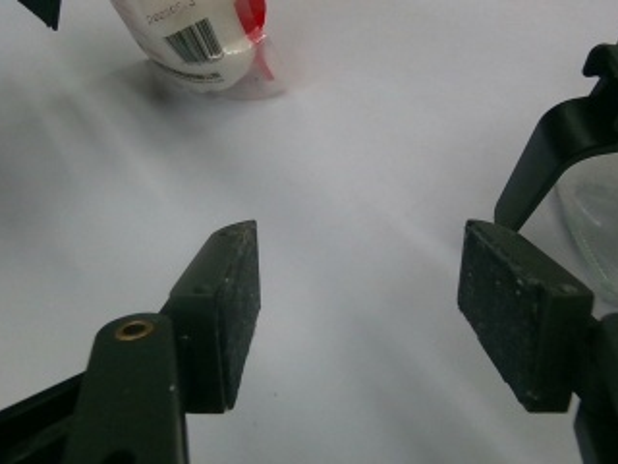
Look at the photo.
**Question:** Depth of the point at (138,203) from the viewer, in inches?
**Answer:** 9.3 in

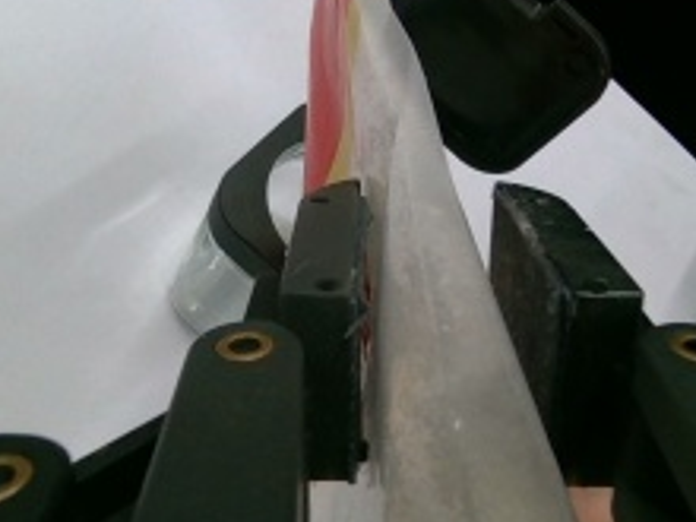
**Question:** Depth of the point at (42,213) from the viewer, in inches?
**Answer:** 10.8 in

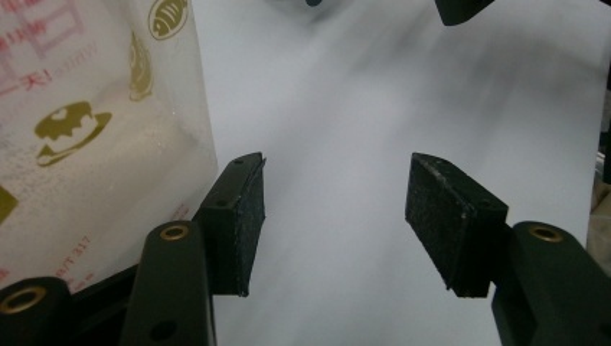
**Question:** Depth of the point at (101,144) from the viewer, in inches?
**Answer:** 2.9 in

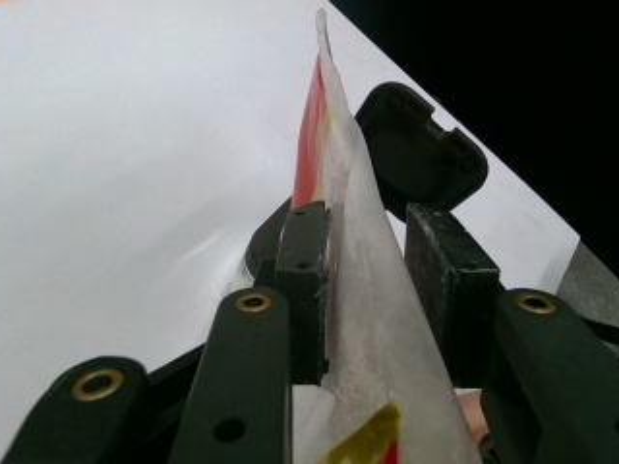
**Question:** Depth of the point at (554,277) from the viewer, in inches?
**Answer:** 16.3 in

